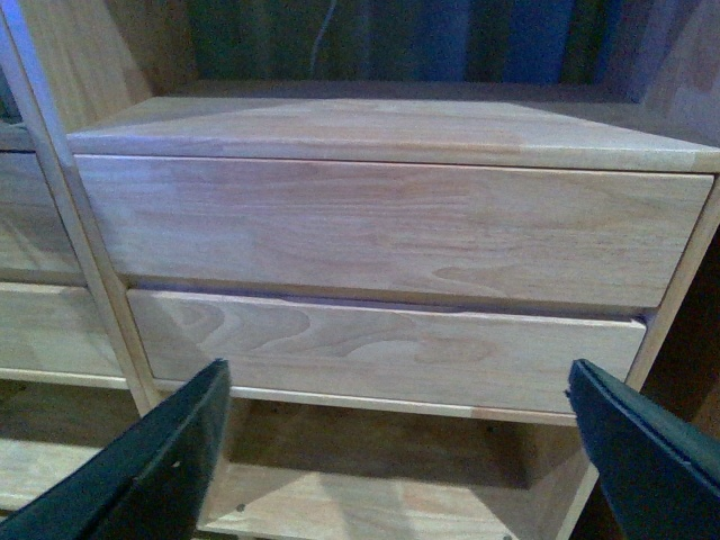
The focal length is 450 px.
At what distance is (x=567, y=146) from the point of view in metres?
0.347

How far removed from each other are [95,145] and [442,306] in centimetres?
35.5

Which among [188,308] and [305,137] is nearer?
[305,137]

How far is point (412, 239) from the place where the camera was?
40.1 centimetres

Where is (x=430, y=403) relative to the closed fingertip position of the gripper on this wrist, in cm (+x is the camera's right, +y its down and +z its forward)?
(7.3, 12.5, 41.6)

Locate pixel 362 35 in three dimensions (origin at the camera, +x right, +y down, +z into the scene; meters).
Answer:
(0.004, -0.354, 0.656)

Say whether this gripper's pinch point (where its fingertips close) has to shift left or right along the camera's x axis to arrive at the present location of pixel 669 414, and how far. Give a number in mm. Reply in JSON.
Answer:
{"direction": "right", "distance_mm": 48}

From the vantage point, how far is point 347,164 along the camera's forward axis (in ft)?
1.215

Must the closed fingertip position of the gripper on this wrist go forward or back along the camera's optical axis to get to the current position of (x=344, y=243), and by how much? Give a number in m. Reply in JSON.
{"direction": "forward", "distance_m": 0.311}

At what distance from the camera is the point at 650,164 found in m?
0.344

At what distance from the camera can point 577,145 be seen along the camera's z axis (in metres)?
0.348

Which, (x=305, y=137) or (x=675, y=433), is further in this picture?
(x=305, y=137)

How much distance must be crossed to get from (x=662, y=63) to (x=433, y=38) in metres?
0.317

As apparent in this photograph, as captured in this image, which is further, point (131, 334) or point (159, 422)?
point (131, 334)

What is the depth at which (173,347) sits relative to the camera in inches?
20.53

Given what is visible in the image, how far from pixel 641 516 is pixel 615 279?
368mm

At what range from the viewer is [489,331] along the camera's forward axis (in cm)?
44.8

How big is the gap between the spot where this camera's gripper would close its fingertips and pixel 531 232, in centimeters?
32.0

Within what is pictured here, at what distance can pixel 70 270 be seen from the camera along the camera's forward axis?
47.7 centimetres

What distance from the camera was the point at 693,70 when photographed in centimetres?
38.7

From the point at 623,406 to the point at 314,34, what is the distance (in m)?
0.701

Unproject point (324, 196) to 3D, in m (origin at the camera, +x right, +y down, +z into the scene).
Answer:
(-0.031, -0.068, 0.388)

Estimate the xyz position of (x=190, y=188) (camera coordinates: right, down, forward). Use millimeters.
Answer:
(-153, -78, 402)

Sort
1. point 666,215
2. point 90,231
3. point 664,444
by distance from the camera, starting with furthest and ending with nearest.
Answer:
point 90,231 > point 666,215 > point 664,444

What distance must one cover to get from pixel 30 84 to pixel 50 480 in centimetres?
73.0

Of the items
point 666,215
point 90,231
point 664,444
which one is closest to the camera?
point 664,444

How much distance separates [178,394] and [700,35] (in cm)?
49.9
